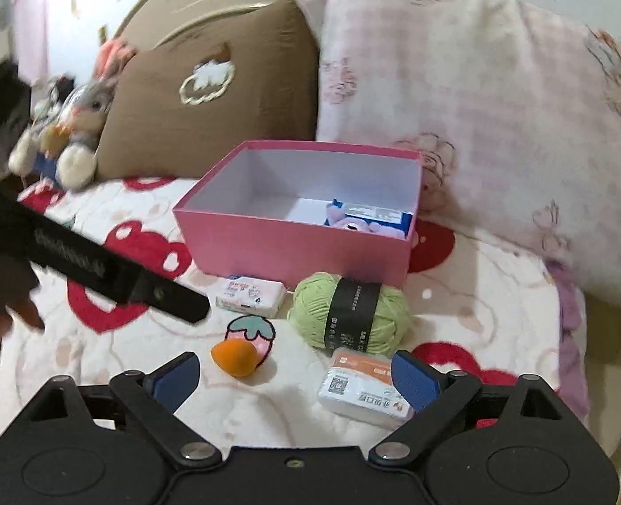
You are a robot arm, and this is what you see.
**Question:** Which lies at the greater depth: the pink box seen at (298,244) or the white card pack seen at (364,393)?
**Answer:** the pink box

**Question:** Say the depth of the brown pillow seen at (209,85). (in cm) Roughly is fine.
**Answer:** 54 cm

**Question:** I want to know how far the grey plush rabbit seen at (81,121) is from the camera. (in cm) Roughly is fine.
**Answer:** 71 cm

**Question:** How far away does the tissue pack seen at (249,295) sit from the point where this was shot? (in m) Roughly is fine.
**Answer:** 0.38 m

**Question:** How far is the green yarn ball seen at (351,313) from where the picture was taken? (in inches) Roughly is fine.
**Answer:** 12 in

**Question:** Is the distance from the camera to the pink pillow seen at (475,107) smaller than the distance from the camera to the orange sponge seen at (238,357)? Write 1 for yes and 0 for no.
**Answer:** 0

